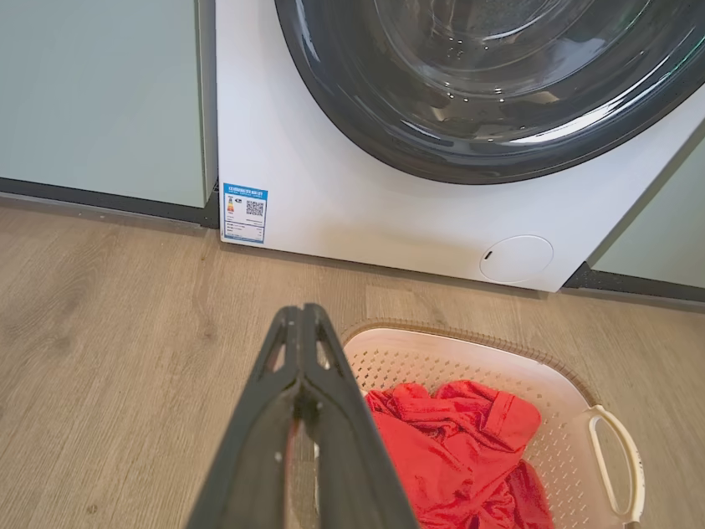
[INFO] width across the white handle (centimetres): 3.9
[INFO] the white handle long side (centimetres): 10.6
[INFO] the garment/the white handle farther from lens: garment
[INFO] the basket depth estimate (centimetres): 49.3
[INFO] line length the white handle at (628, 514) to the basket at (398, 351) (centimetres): 25.6
